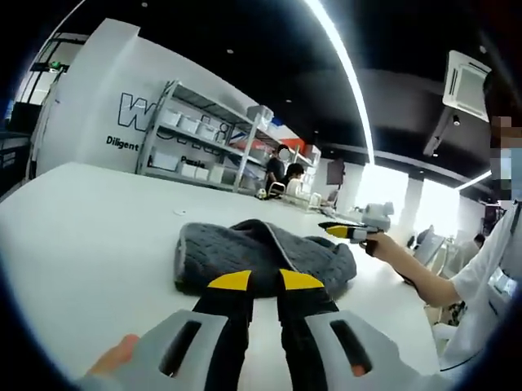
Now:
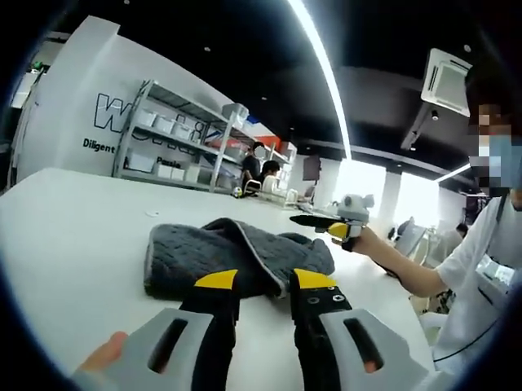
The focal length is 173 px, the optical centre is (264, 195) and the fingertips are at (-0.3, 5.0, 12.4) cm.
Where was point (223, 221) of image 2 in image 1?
[251, 223]
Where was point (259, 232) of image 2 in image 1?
[287, 234]
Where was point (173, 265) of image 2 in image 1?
[205, 263]
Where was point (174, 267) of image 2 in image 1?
[206, 265]
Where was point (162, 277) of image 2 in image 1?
[195, 274]
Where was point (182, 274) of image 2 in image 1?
[212, 273]
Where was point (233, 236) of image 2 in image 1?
[262, 237]
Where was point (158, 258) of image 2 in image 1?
[191, 256]
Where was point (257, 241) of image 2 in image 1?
[285, 243]
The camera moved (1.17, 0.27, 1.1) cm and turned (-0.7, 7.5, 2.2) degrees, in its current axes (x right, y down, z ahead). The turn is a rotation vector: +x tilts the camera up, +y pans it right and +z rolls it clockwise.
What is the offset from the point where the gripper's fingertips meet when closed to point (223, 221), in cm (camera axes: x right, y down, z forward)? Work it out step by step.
Match in image 1: (251, 223)
Lens distortion: small
With the camera's turn undone = (251, 223) rotated by (0.7, -7.5, -2.2) degrees = (229, 222)
Shift in x = 229 - 223 = 6 px, too small to triangulate
Estimated depth ≈ 28.2 cm
Right of the camera ≈ -6.9 cm
Down from the camera ≈ 4.5 cm
From the fingertips = (right, down, depth) - fingertips = (-6.9, 4.5, 28.2) - (-0.3, 5.0, 12.4) = (-6.6, -0.5, 15.8) cm
Would the fingertips close on that exact spot? no
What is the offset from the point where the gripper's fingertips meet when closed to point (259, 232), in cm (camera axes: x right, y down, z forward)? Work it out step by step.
Match in image 1: (287, 234)
Lens distortion: small
With the camera's turn undone = (287, 234) rotated by (0.7, -7.5, -2.2) degrees = (266, 231)
Shift in x = 266 - 259 = 7 px, too small to triangulate
Estimated depth ≈ 26.8 cm
Right of the camera ≈ -0.6 cm
Down from the camera ≈ 5.9 cm
From the fingertips = (right, down, depth) - fingertips = (-0.6, 5.9, 26.8) - (-0.3, 5.0, 12.4) = (-0.3, 0.9, 14.4) cm
Would the fingertips close on that exact spot? no
